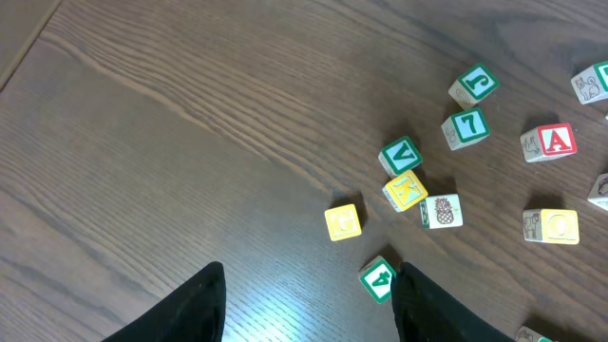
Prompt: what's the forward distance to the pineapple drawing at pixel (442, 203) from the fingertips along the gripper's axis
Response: Looks like 17.4cm.

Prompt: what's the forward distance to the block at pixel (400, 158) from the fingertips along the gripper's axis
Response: Looks like 20.4cm.

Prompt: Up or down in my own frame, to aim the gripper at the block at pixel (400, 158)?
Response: In the gripper's frame, the vertical direction toward the block at pixel (400, 158) is down.

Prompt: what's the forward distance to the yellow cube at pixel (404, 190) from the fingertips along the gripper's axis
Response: Looks like 18.6cm.

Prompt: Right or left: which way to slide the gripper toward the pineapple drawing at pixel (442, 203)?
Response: Right.

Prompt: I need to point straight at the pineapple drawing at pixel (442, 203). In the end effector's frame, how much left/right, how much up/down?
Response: Go 12.7cm to the right and 8.1cm down.

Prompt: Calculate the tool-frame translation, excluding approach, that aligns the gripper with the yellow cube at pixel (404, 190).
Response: Move the gripper 9.4cm to the right and 7.4cm down.

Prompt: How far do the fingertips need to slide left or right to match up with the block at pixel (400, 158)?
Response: Should be 9.2cm to the right.

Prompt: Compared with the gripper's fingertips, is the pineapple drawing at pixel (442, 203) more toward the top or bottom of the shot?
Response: The pineapple drawing at pixel (442, 203) is nearer the top of the shot than the gripper's fingertips.

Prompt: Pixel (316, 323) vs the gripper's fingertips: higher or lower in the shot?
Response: Pixel (316, 323) is lower in the shot.

